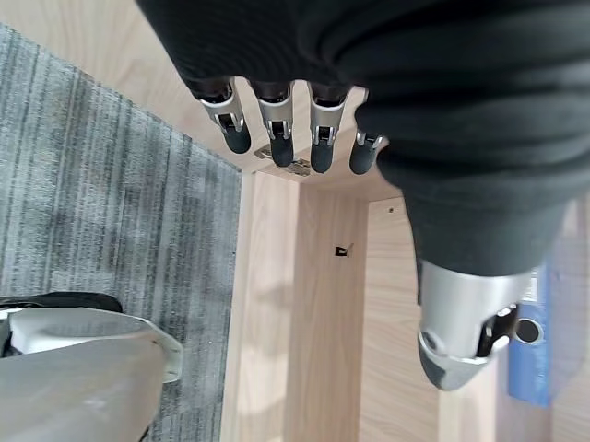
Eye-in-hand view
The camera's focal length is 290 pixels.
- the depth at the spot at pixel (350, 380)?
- 71.3 cm
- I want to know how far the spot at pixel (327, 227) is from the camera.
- 69.3 cm
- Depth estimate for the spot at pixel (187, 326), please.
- 55.2 cm
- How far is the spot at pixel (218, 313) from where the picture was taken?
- 58.9 cm
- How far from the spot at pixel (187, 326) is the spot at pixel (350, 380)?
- 41.6 cm
